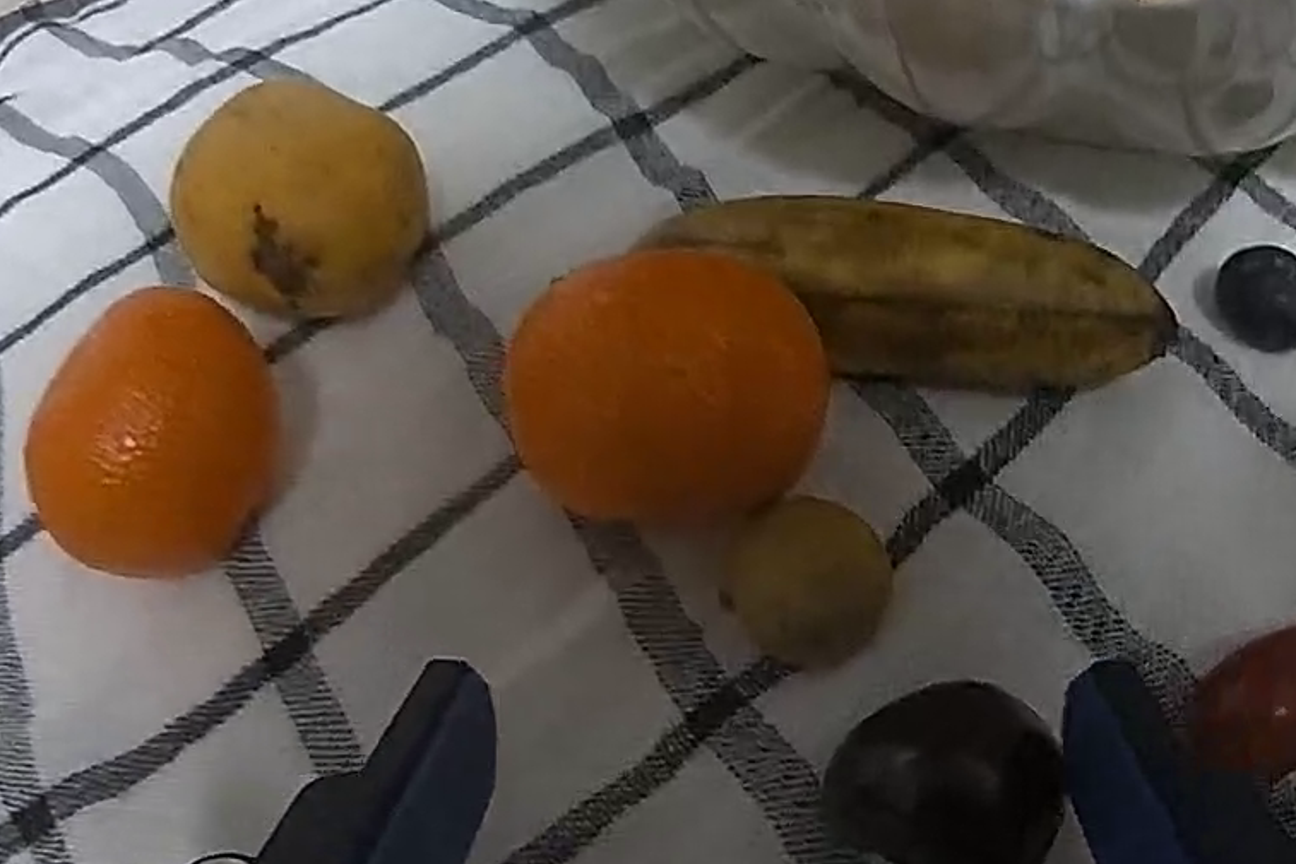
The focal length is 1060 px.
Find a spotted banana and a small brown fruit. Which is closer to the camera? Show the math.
Spotted banana: pixel (945, 289), depth ≈ 16.1 cm
Small brown fruit: pixel (812, 580), depth ≈ 13.6 cm
Comparison: 13.6 < 16.1
Closer: small brown fruit
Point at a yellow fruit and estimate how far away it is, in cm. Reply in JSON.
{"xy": [298, 195], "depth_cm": 17.0}
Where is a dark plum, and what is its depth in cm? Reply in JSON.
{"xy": [945, 794], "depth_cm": 11.5}
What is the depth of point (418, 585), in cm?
15.5
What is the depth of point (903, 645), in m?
0.15
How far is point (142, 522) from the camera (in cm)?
13.7
